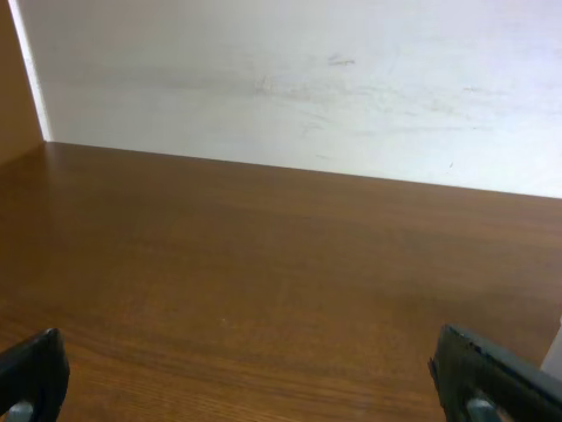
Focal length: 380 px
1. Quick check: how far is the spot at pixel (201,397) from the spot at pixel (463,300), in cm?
Best guess: 26.1 centimeters.
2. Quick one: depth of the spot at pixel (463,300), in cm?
The depth is 37.8 centimeters.
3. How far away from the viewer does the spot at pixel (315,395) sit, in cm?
The spot at pixel (315,395) sits about 27.6 centimeters away.
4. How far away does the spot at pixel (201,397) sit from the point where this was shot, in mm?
Somewhere near 266 millimeters.
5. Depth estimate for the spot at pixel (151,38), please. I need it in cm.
Around 56.9 centimeters.
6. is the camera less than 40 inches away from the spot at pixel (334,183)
Yes.
